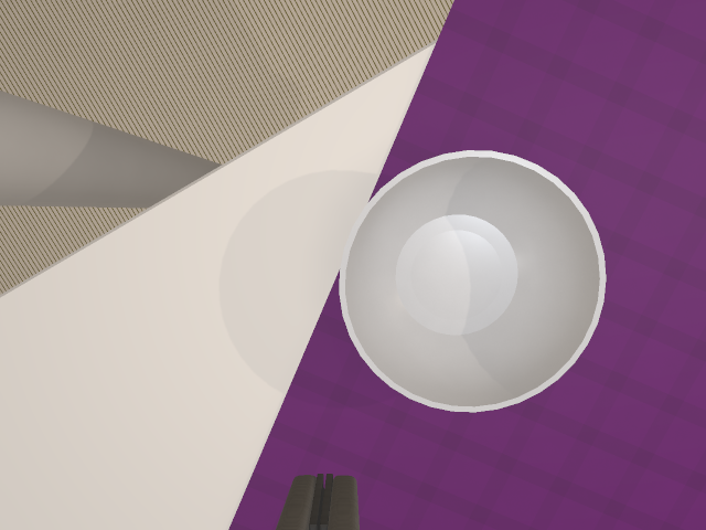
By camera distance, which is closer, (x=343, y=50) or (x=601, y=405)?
(x=601, y=405)

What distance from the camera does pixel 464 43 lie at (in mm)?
235

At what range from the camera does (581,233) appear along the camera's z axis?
21.3cm

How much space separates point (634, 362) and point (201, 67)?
3.614 feet

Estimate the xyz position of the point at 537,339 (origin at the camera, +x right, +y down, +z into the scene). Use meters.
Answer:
(0.099, 0.040, 0.234)

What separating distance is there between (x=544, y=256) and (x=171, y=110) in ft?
3.503

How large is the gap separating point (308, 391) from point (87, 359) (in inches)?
5.32

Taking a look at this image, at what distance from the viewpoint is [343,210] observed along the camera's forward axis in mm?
249

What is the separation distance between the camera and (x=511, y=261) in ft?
0.802

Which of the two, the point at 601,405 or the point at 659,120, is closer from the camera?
the point at 659,120

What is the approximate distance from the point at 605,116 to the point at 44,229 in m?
1.275

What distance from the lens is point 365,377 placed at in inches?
10.21

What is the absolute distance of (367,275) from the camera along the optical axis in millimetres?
234

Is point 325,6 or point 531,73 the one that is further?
point 325,6

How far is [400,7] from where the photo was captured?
40.48 inches

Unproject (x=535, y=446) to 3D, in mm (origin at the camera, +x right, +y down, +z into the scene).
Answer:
(110, 109, 262)

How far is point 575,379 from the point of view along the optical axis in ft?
0.841

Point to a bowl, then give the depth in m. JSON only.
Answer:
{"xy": [472, 281], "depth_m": 0.247}
